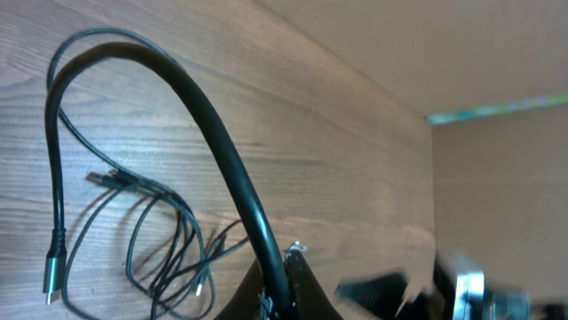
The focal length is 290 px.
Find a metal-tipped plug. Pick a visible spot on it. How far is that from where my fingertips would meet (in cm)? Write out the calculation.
Where the fingertips would meet: pixel (281, 262), depth: about 9.5 cm
Metal-tipped plug: pixel (56, 259), depth: about 28.7 cm
Ahead = object depth - fingertip depth = 28.7 - 9.5 = 19.2 cm
Right of the fingertips: about -22.9 cm
Down from the fingertips: about 6.5 cm
Straight-line distance = sqrt(ahead^2 + right^2 + down^2) = sqrt(19.2^2 + (-22.9)^2 + 6.5^2) = 30.6 cm
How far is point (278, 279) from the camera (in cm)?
6.8
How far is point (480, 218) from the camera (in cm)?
89.3
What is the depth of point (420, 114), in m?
0.980
